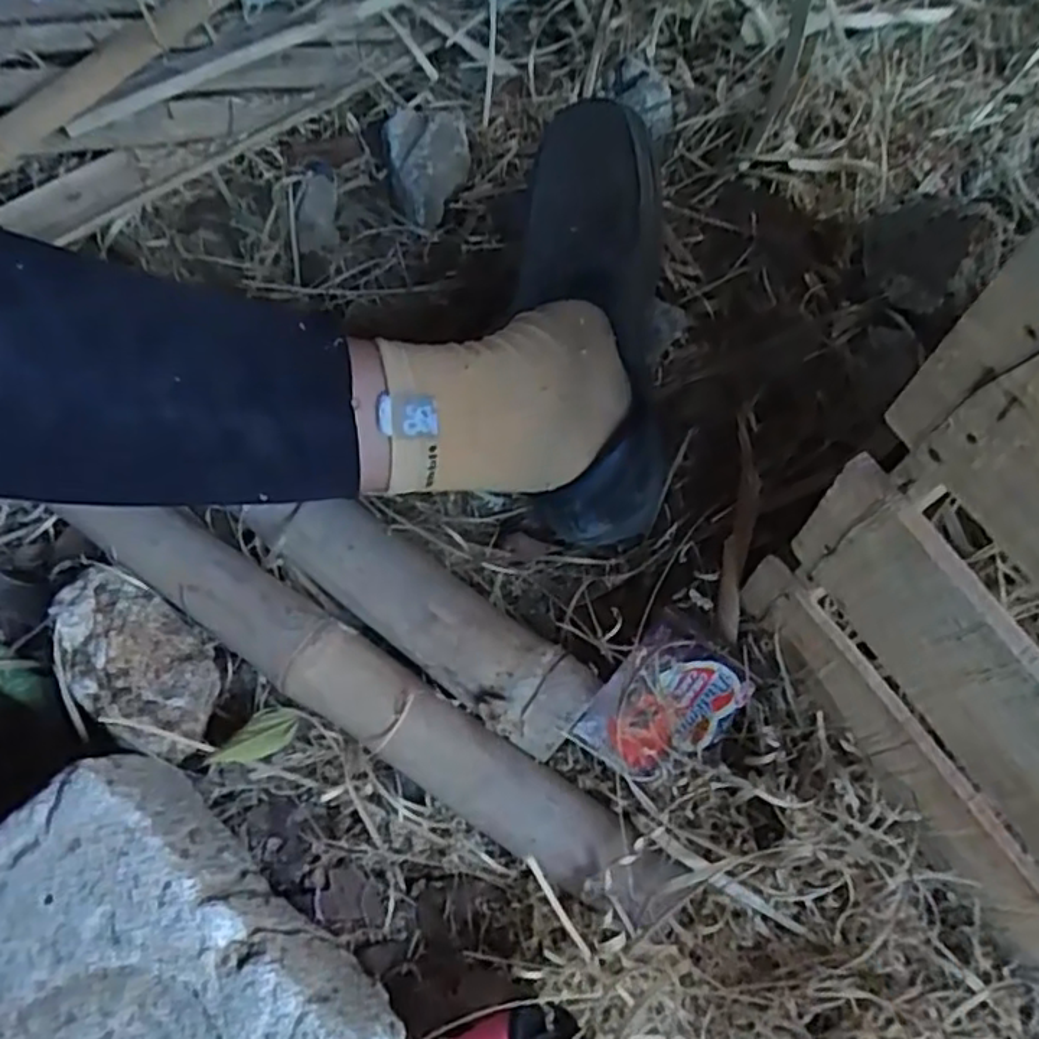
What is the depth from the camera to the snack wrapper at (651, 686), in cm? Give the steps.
Edge pixels: (713, 642), (610, 767)
Real size across the line of sight ≈ 8.7 cm
Size in the image = sqrt((713 - 610)^2 + (767 - 642)^2) = 162 px
Focal length ≈ 810 px
Distance from the camera = focal length * real size / size in the image = 810 * 8.7 / 162 = 43.5 cm
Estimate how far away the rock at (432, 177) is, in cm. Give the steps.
Edge pixels: (427, 112), (428, 231)
Real size across the line of sight ≈ 8.9 cm
Size in the image = sqrt((428 - 427)^2 + (231 - 112)^2) = 119 px
Distance from the camera = focal length * real size / size in the image = 810 * 8.9 / 119 = 60.6 cm
